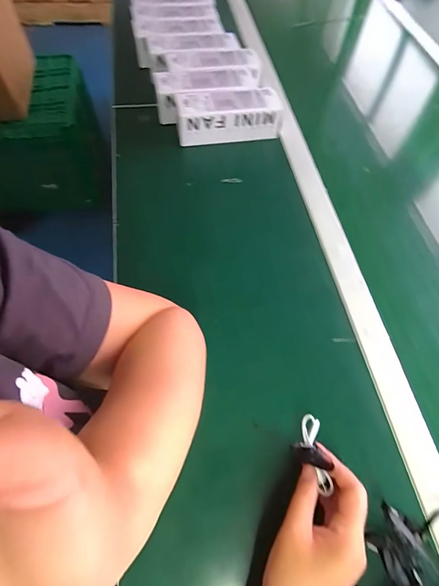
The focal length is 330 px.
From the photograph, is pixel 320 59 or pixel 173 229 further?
pixel 320 59

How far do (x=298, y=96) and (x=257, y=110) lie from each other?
97.0 centimetres

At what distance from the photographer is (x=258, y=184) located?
1.709 feet

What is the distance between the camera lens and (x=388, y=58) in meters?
1.187

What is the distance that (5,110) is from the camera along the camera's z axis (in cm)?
112.0

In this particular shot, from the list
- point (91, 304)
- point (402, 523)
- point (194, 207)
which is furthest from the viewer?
point (194, 207)

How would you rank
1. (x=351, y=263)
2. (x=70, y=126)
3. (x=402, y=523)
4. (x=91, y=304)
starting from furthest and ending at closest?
(x=70, y=126) > (x=351, y=263) > (x=402, y=523) > (x=91, y=304)

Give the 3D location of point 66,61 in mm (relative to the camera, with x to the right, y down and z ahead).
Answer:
(-593, -902, 1257)

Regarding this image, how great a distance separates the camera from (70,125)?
3.641 feet

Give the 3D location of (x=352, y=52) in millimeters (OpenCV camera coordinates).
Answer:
(475, -861, 1110)

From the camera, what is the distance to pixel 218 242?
0.568 m

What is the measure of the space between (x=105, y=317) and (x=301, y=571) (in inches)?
9.69

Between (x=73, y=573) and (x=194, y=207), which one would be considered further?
(x=194, y=207)

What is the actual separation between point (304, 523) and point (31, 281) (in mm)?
288

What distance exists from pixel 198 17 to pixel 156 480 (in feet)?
2.771

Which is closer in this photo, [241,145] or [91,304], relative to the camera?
[91,304]

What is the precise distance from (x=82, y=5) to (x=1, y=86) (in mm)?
1461

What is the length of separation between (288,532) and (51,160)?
1.362 meters

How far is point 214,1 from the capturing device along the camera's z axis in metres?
0.705

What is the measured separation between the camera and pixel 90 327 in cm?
25.4

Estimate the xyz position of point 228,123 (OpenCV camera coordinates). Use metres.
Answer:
(0.015, -0.285, 0.537)

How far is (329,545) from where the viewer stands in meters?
0.259

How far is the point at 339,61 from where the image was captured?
1151mm
